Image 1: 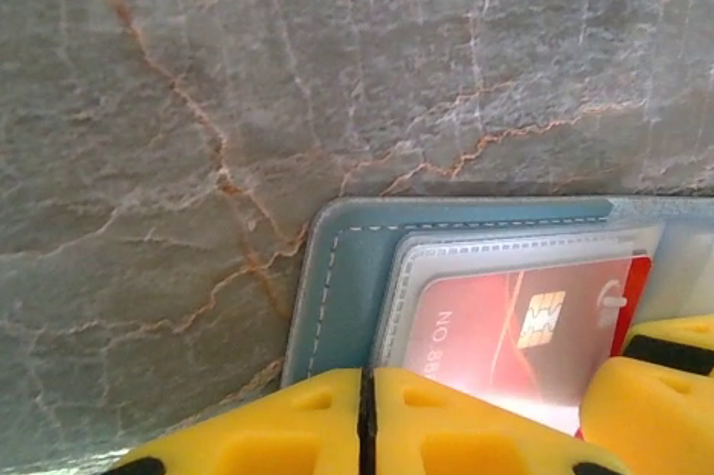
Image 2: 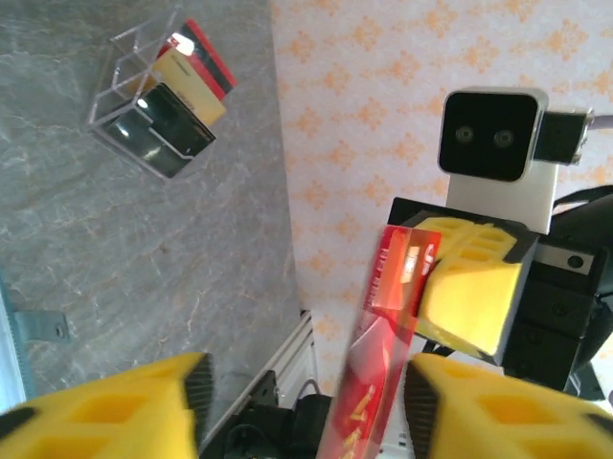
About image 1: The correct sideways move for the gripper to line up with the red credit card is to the right.
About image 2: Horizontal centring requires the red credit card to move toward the right.
